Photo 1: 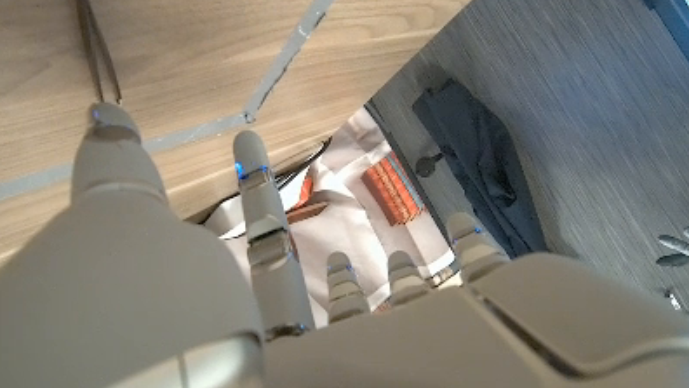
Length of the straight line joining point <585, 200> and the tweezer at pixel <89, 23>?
169.8 centimeters
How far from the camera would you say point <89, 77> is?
15.6 centimeters
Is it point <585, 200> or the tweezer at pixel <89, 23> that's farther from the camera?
Point <585, 200>
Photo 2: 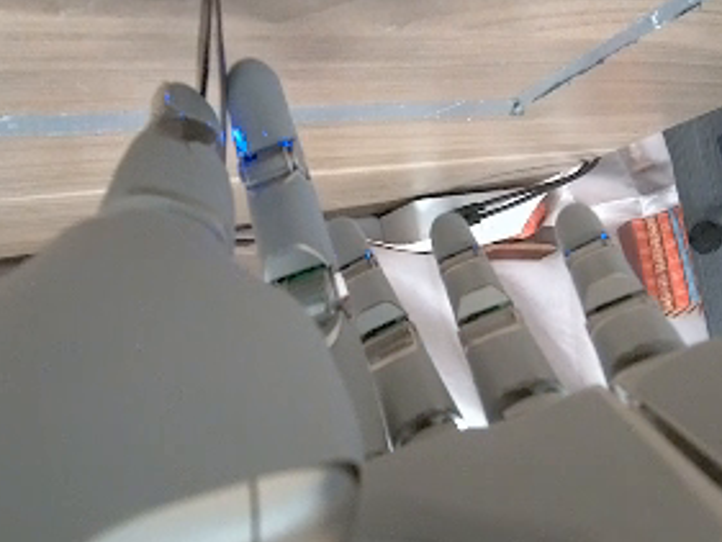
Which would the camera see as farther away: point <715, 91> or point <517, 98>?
Point <715, 91>
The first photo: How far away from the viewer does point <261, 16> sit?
19.8 centimeters
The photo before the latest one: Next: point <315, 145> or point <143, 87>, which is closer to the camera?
Point <143, 87>
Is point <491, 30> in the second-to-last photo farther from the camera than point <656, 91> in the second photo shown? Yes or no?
Yes
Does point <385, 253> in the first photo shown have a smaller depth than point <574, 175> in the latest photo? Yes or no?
No
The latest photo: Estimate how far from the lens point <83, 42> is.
16.7 centimeters
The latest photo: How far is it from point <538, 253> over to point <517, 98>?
32.8 centimeters
